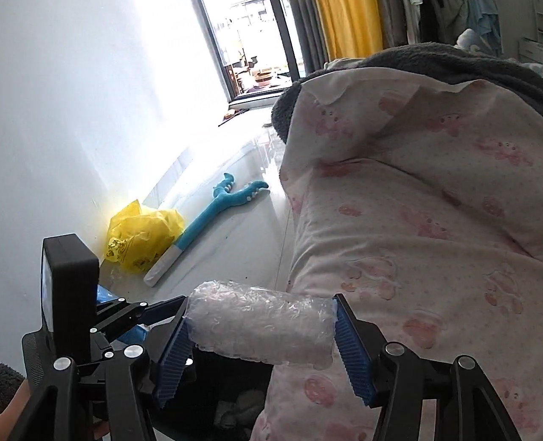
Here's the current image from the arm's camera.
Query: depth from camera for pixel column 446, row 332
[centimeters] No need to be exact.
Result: 15 cm.
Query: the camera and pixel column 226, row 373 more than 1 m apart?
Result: Nope.
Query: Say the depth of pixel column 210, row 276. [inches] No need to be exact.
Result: 34 in.
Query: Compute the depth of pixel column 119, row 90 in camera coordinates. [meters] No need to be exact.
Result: 0.98 m.
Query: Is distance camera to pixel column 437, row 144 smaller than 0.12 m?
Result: Nope.
